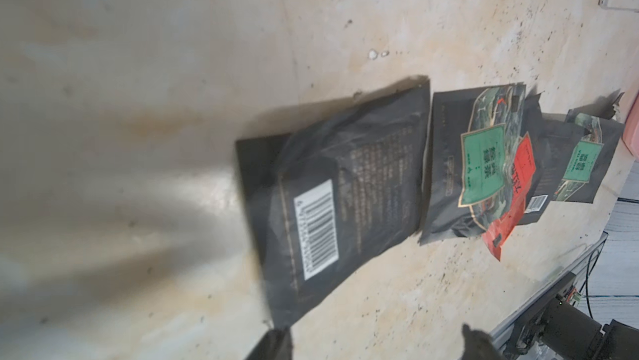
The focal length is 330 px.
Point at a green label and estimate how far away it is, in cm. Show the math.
Pixel: (484, 148)
Opposite edges: (481, 200), (484, 129)
Span in pixels = √((484 - 481)² + (200 - 129)²) = 71 px
Real span ≈ 3.7 cm
Depth = focal length · real span / span in pixels = 330 · 3.7 / 71 = 17.2 cm
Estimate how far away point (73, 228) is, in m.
0.078
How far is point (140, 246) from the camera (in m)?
0.090
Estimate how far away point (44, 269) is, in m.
0.077
